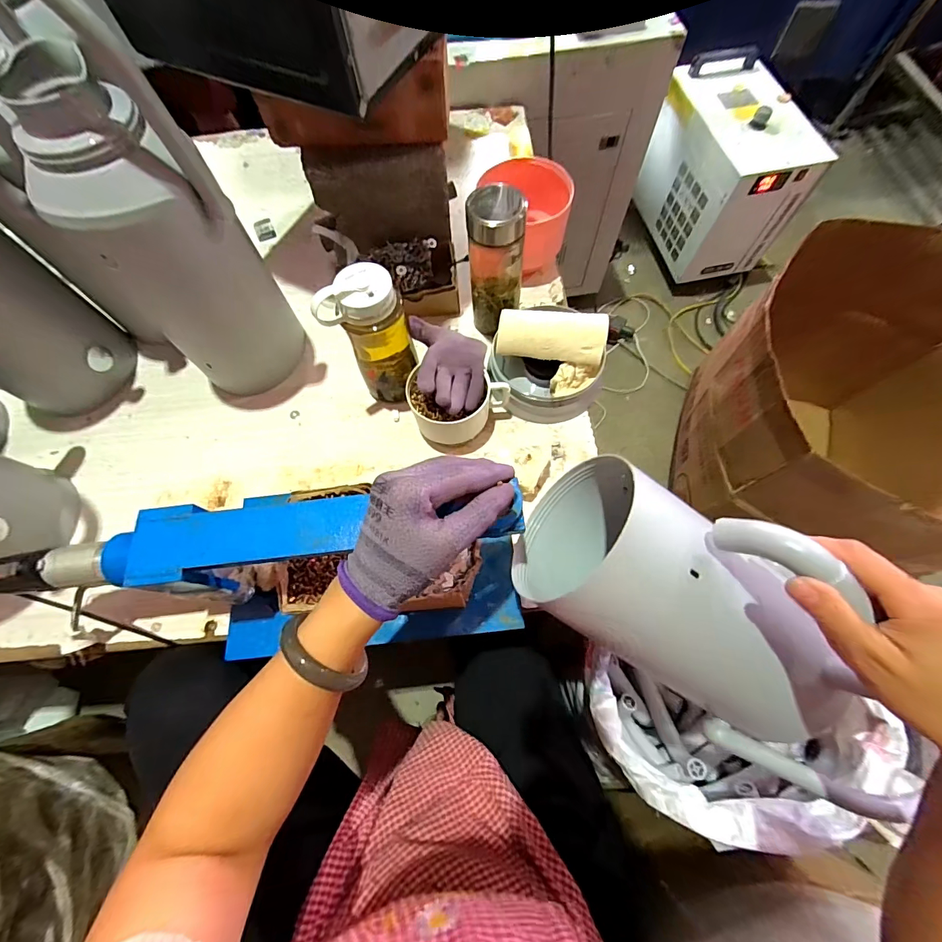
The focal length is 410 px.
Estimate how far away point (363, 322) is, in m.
0.49
